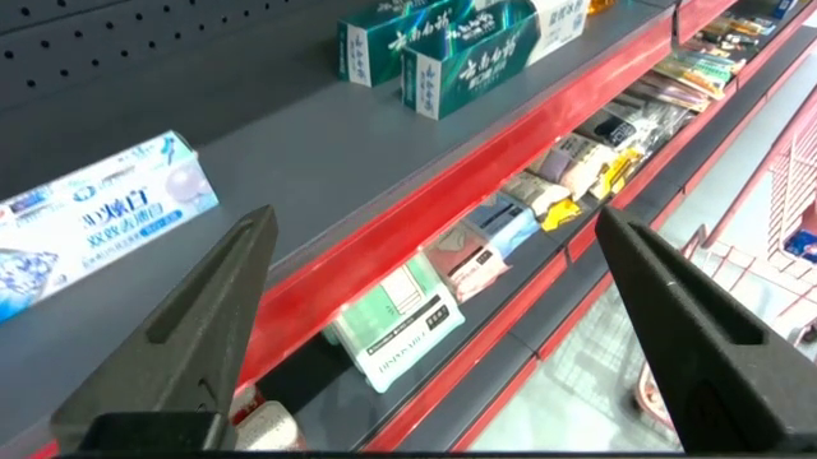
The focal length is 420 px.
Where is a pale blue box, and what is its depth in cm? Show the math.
Pixel: (102, 218)
Opposite edges: (65, 176), (112, 261)
Size in pixels = sqrt((112 - 65)^2 + (261 - 176)^2) = 97 px
Physical size ≈ 5.2 cm
Depth = focal length * physical size / size in pixels = 420 * 5.2 / 97 = 22.5 cm
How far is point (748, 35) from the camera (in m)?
1.302
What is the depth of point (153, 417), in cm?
6.6
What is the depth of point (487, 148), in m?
0.308
